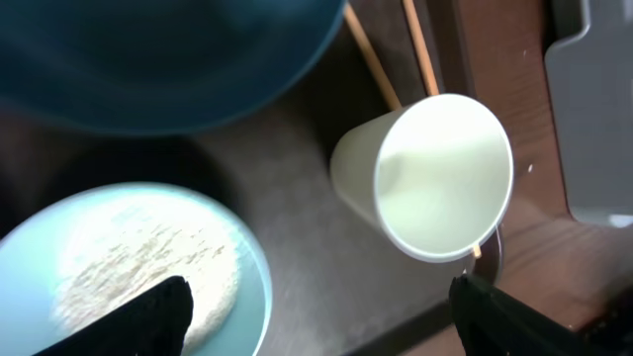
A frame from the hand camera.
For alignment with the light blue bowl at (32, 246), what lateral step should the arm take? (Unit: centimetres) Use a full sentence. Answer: The lateral shift required before the jaws line up with the light blue bowl at (32, 246) is 13 cm to the left.
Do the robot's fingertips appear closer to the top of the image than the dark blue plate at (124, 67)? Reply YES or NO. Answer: NO.
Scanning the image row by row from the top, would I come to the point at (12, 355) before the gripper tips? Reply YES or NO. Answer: NO.
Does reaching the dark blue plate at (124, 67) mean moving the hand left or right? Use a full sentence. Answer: Relative to the gripper, the dark blue plate at (124, 67) is on the left.
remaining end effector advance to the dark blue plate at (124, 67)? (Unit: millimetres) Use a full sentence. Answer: The approach-axis offset between the TCP and the dark blue plate at (124, 67) is 109 mm.
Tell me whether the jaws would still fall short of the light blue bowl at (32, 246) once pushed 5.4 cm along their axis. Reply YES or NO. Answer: NO
